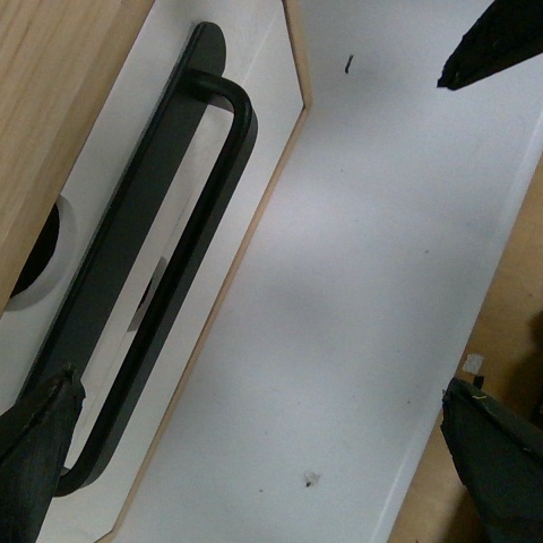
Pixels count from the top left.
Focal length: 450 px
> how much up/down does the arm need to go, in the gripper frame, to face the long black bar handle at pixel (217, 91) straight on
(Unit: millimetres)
46 up
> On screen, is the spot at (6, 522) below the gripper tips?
yes
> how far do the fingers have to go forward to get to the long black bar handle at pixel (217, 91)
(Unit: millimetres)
100
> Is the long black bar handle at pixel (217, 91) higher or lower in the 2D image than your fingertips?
higher
